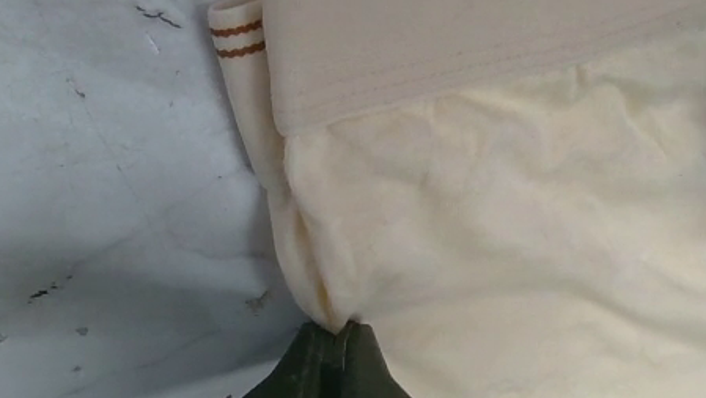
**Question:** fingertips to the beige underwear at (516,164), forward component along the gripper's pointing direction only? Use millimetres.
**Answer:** 30 mm

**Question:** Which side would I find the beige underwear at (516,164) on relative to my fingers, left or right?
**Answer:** right

